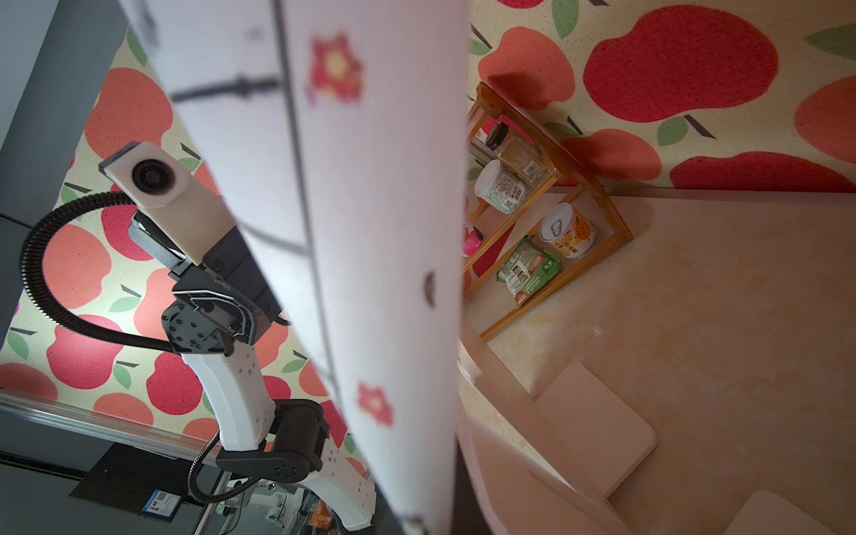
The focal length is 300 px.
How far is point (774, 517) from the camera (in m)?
0.25
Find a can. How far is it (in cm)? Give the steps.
Position in the image: (569, 232)
Edges: (547, 214), (587, 248)
Span in pixels = sqrt((587 - 547)**2 + (248 - 214)**2) = 52 px
Real span ~ 9.1 cm
Distance = focal length * real span / span in pixels = 300 * 9.1 / 52 = 52.5 cm
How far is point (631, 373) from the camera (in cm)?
39.9
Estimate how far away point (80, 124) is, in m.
0.63
